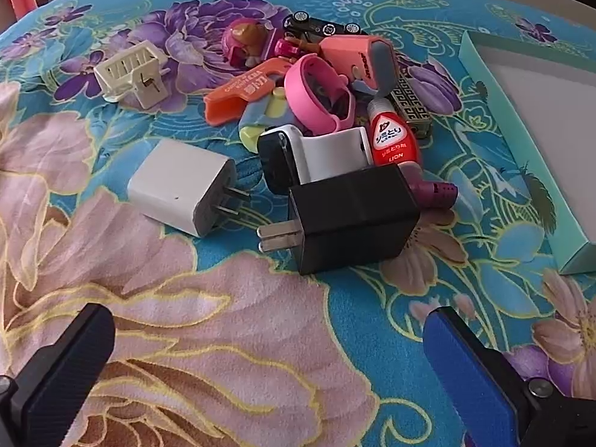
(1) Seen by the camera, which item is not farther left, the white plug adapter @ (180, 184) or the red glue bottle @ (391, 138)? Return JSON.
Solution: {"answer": "the red glue bottle"}
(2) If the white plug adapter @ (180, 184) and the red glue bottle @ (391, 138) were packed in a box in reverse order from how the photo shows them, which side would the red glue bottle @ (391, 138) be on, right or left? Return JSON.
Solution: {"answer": "left"}
